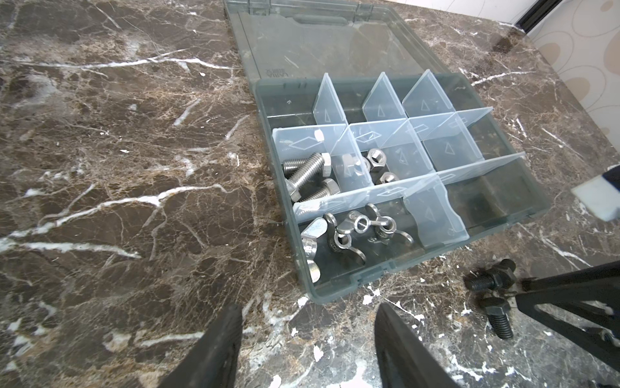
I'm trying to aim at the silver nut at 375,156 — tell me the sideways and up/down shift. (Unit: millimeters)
84 to the right; 4 up
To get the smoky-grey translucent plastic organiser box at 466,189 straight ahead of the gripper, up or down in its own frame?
down
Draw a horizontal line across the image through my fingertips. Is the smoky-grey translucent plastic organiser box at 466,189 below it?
no
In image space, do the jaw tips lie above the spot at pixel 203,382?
yes
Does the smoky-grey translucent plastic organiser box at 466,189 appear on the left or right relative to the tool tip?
right
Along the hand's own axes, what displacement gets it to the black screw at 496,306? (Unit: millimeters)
189 to the right; 104 down; 83 forward
